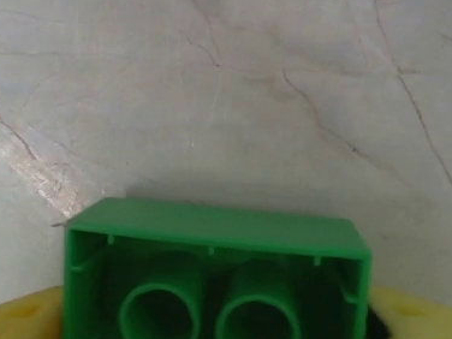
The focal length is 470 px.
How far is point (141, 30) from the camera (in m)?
0.095
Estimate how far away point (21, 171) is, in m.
0.101
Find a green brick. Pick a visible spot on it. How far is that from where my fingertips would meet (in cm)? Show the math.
Where the fingertips would meet: pixel (214, 310), depth ≈ 9.3 cm
Green brick: pixel (197, 286), depth ≈ 8.1 cm
Ahead = object depth − fingertip depth = 8.1 − 9.3 = -1.2 cm
Right of the fingertips ≈ -0.3 cm
Down from the fingertips ≈ -0.8 cm
Distance = √(ahead² + right² + down²) = √((-1.2)² + (-0.3)² + (-0.8)²) = 1.5 cm
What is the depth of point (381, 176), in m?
0.091
